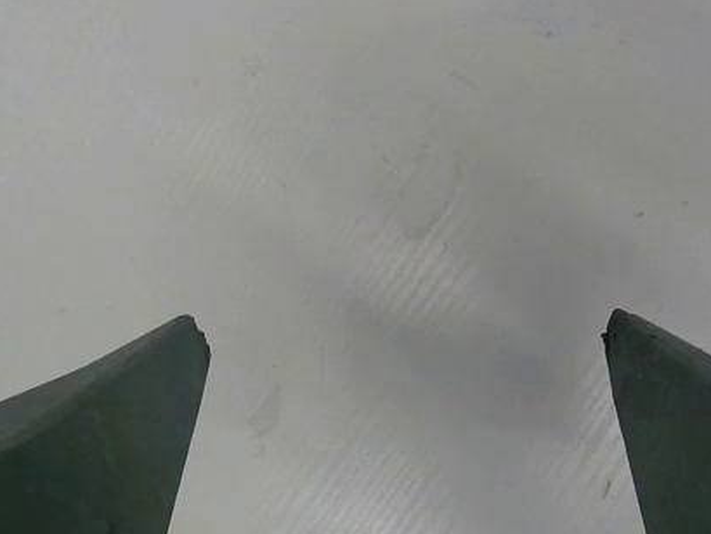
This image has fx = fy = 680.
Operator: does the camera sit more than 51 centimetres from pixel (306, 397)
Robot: No.
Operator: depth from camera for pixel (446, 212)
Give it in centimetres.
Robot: 25.8
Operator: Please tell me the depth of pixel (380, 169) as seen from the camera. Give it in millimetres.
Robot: 264
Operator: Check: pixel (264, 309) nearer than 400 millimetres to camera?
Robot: Yes.
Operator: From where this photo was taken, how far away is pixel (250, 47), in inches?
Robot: 10.9
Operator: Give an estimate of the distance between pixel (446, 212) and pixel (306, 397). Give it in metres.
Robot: 0.090
